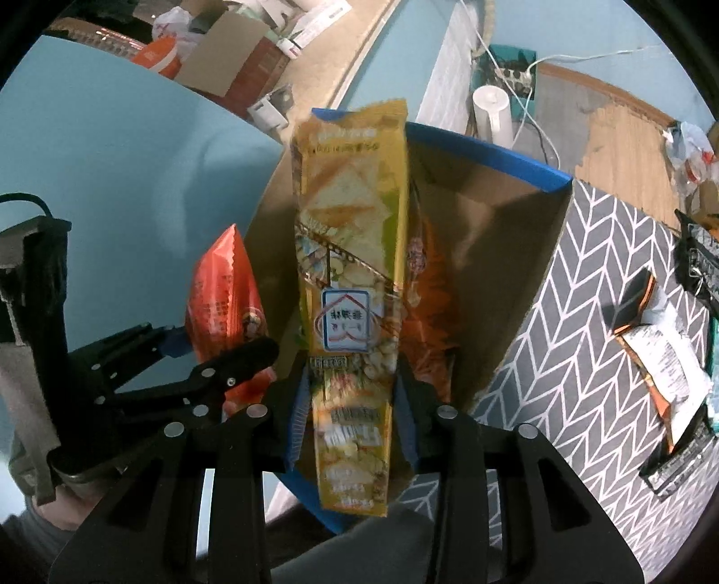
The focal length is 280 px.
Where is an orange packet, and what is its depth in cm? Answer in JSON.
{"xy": [224, 292], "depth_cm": 12.8}
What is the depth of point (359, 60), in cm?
30.3
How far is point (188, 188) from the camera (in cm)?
24.9
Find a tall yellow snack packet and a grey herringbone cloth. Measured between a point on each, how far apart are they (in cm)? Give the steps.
Tall yellow snack packet: pixel (350, 251), depth ≈ 8.7 cm
Grey herringbone cloth: pixel (583, 314), depth ≈ 17.5 cm
Difference in the image plane ≈ 20.8 cm
Depth difference = 17.5 − 8.7 = 8.8 cm
Total distance = √(difference in the image plane² + depth difference²) = √(20.8² + 8.8²) = 22.6 cm
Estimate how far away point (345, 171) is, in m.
0.082
